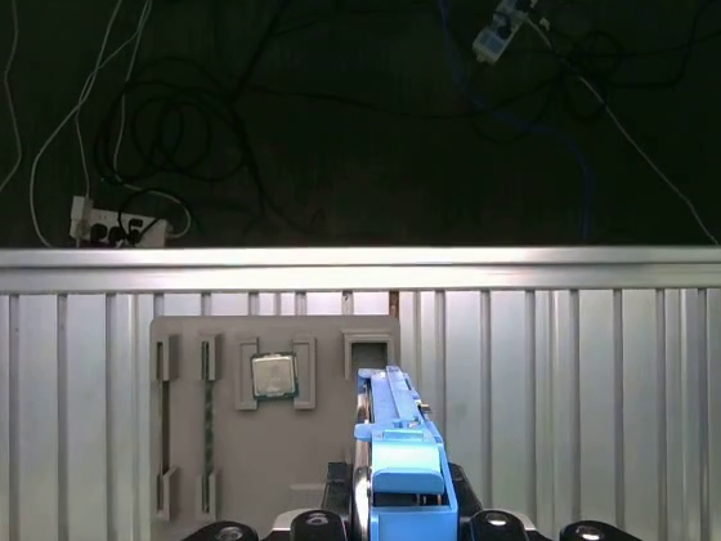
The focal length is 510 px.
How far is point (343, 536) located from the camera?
0.336 ft

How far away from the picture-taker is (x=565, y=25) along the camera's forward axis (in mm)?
1319

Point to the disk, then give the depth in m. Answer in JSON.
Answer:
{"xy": [402, 484], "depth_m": 0.125}

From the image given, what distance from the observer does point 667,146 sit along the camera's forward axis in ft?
4.347

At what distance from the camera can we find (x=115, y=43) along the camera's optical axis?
1296 mm

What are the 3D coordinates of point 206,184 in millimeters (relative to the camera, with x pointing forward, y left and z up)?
(1285, 385, 214)

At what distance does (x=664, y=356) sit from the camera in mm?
447

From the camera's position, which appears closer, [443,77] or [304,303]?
[304,303]

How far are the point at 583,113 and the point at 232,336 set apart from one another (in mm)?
1222

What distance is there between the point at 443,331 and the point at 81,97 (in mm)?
1247

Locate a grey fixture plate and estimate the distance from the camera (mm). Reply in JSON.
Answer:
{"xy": [278, 464], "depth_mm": 421}

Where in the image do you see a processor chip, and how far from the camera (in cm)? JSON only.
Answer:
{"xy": [274, 376], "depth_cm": 41.2}

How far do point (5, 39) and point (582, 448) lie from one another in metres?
1.566

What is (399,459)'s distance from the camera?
0.422ft

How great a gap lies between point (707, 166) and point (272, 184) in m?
1.144

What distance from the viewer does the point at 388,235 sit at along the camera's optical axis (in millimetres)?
1293

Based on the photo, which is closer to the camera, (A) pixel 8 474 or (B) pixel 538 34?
(A) pixel 8 474

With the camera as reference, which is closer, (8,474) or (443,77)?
(8,474)

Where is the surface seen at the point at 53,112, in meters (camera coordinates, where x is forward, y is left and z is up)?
(1.287, 0.769, 0.395)

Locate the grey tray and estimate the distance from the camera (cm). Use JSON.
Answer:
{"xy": [188, 419], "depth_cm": 41.9}

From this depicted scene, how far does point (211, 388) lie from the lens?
417mm
